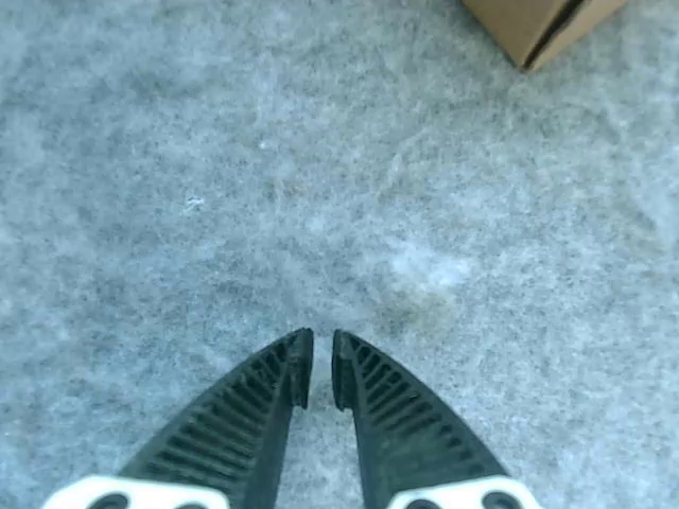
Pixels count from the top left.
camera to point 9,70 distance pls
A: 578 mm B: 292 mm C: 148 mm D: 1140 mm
C

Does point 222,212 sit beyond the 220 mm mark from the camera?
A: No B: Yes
A

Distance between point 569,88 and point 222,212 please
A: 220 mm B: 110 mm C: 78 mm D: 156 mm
B

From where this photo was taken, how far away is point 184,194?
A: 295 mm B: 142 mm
B

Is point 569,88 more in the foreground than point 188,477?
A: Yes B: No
B

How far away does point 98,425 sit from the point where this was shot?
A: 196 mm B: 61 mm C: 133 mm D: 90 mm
C

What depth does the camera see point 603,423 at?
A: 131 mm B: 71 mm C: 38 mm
A

